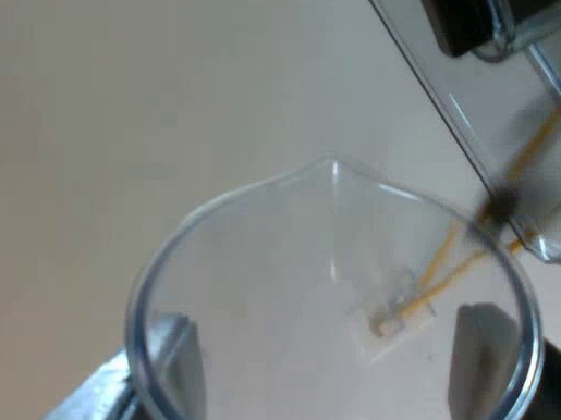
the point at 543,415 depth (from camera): 0.079 m
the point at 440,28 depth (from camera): 0.149 m
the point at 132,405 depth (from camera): 0.086 m
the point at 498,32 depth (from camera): 0.141 m
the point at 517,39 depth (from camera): 0.139 m
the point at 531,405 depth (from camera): 0.083 m
